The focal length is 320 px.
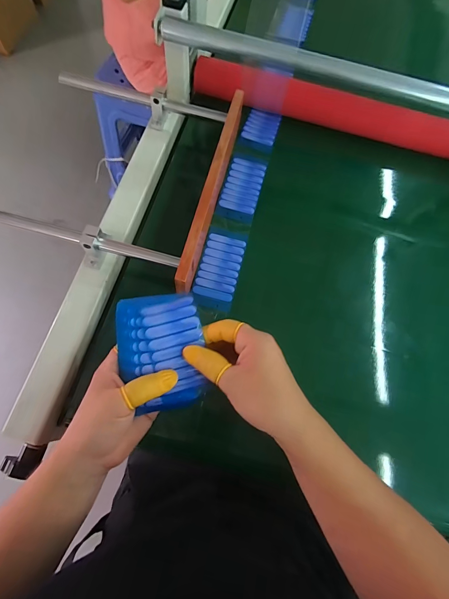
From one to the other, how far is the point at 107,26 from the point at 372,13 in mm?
1358

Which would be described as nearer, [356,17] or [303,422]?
[303,422]

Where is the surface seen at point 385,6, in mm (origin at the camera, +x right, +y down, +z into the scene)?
(720, -1309, 1416)

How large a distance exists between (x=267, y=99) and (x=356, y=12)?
1518mm

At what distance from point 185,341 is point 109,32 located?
87.4 cm

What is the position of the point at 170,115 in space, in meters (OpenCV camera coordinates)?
(-0.084, -0.288, 0.497)

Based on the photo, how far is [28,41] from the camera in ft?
5.56

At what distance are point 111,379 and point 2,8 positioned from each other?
217.1cm

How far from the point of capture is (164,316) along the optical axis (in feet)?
1.01

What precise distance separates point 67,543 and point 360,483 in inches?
10.93

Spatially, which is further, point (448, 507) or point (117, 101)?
point (117, 101)

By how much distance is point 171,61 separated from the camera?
0.45m

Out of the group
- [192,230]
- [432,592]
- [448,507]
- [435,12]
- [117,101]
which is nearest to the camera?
[432,592]

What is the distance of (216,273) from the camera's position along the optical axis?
42.0 cm

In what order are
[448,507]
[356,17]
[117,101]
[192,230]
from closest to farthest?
[192,230], [448,507], [117,101], [356,17]

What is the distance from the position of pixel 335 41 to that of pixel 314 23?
5.33 inches

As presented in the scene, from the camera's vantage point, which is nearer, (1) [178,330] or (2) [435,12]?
(1) [178,330]

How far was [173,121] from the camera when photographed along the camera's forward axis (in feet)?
1.63

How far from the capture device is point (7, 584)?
0.27 metres

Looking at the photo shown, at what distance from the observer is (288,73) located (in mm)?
564

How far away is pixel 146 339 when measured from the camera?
29.9cm

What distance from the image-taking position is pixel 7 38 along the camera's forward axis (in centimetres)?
159.6

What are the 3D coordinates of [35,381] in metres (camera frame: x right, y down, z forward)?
(-0.209, 0.091, 0.351)
